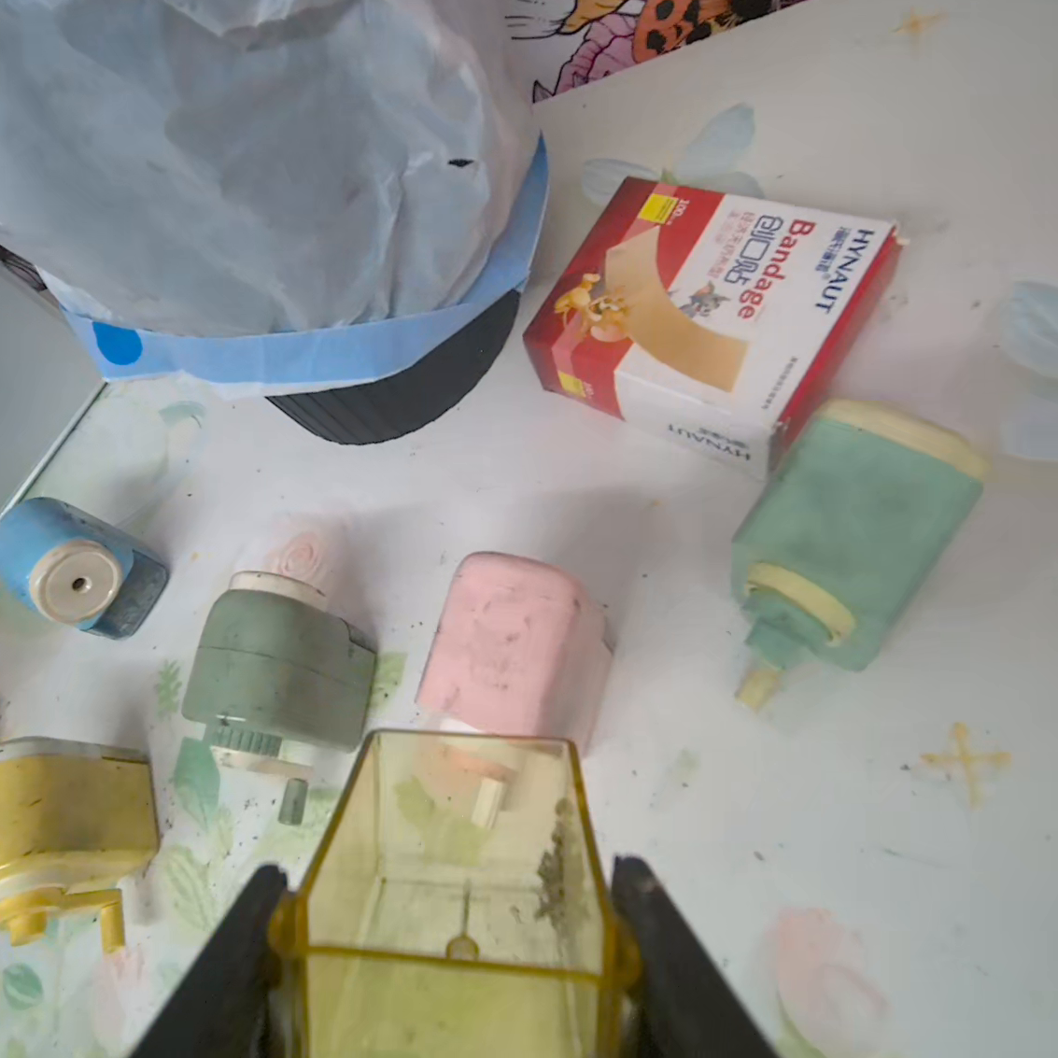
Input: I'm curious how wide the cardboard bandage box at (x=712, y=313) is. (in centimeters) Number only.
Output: 13.2
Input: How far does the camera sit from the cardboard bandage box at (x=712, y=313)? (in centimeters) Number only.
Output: 28.0
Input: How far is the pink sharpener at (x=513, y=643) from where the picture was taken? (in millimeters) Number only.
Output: 227
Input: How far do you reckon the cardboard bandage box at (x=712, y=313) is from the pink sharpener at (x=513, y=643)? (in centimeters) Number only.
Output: 16.9
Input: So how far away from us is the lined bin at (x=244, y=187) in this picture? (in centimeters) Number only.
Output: 21.8
